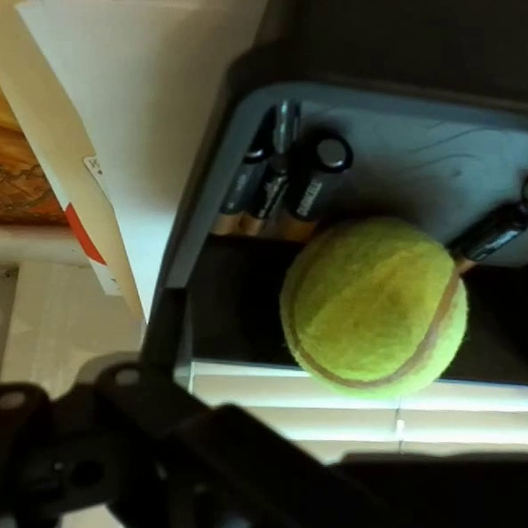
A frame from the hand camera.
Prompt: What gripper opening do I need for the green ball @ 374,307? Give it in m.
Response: 0.062 m

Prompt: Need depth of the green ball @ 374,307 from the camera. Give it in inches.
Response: 8.0 in

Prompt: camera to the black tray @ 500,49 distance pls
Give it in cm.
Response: 11.4 cm

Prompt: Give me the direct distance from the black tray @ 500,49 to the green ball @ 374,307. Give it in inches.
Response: 4.2 in

